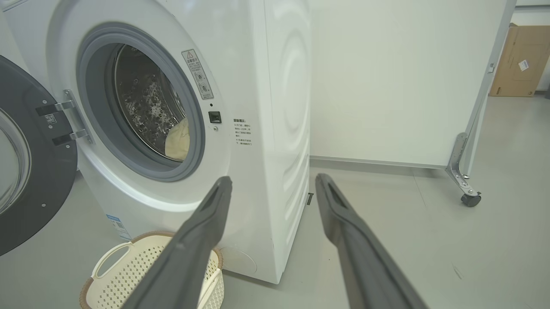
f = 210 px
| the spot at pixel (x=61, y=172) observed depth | 18.9 in |
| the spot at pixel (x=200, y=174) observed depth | 18.2 in |
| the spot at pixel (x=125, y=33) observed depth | 14.0 in |
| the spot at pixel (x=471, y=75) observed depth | 29.8 in |
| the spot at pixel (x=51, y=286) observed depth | 23.4 in |
